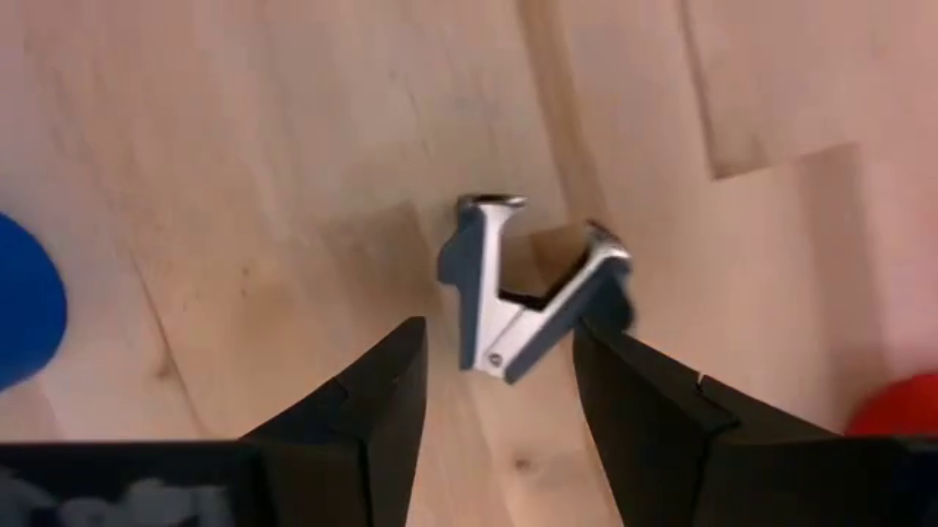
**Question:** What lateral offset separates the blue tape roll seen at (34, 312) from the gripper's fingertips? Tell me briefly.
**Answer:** 5.4 inches to the left or so.

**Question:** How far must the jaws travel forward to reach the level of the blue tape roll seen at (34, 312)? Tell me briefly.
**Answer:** Estimated 1.1 inches.

